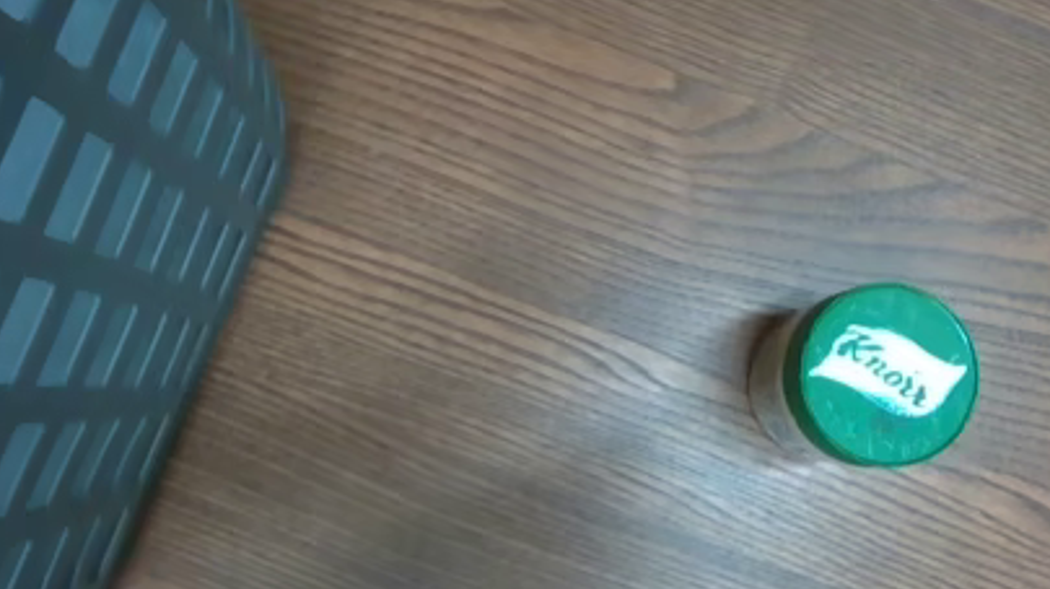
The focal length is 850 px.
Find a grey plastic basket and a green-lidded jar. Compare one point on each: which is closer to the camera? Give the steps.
Grey plastic basket: at (53, 110), depth ≈ 17.8 cm
Green-lidded jar: at (864, 385), depth ≈ 29.4 cm
Comparison: 17.8 < 29.4
Answer: grey plastic basket
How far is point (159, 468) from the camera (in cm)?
32.3
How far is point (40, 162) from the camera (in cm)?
18.0
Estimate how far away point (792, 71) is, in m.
0.390
